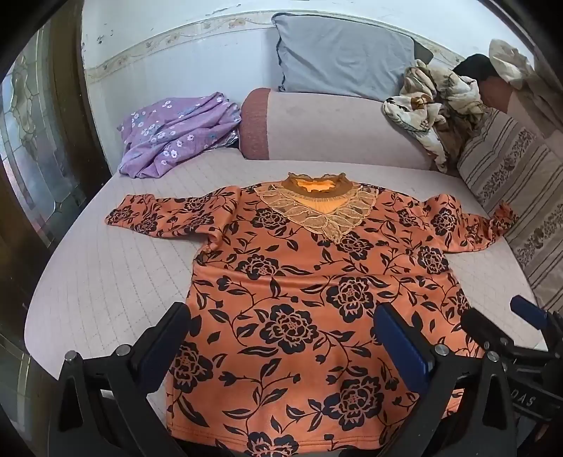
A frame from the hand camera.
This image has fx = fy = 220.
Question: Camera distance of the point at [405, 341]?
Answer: 74 mm

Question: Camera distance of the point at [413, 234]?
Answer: 395 mm

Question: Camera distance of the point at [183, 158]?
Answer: 609 mm

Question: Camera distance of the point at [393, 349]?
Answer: 83 mm

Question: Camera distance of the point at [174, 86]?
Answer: 725 mm

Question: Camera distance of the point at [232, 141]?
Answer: 700 mm

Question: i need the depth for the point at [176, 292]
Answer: 308 mm

